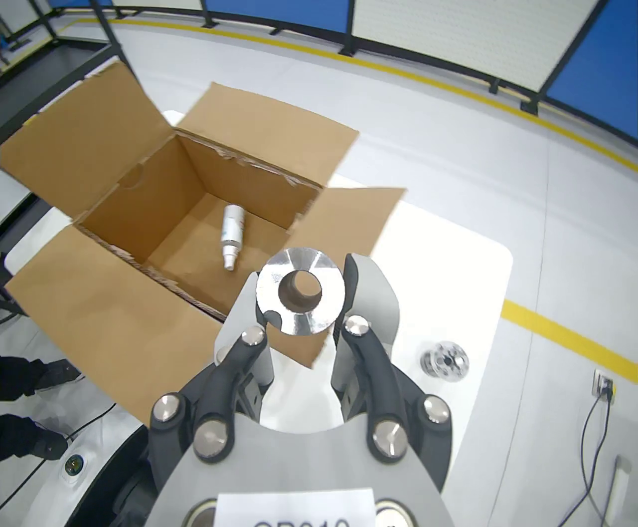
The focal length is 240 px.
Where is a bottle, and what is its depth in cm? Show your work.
Pixel: (233, 213)
Edges: (229, 270), (234, 204)
Apparent size = √((234 - 229)² + (270 - 204)²) = 66 px
Real size ≈ 13.5 cm
Depth = focal length × real size / apparent size = 240 × 13.5 / 66 = 49.1 cm
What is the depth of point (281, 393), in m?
0.39
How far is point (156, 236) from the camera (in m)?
0.48
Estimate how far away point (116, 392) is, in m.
0.23
